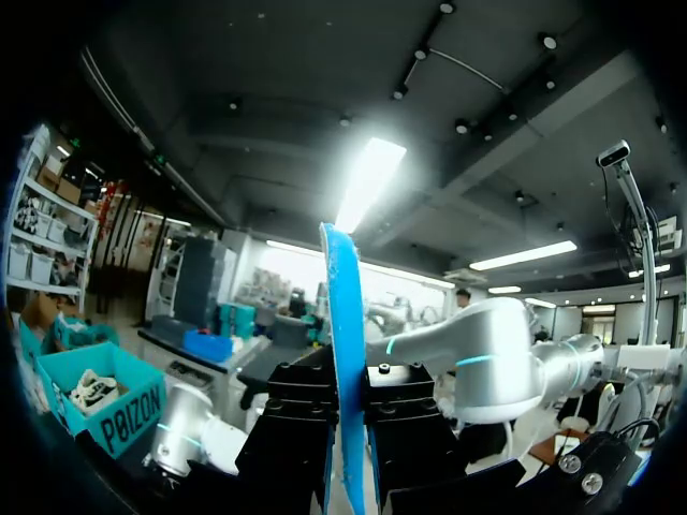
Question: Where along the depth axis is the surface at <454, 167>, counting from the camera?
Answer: 2.11 m.

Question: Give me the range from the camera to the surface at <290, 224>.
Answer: 4.63 m.

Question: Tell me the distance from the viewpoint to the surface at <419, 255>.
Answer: 4.73 m.

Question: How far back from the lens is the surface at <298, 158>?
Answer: 2.79 m.

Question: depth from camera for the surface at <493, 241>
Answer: 3.50 m.

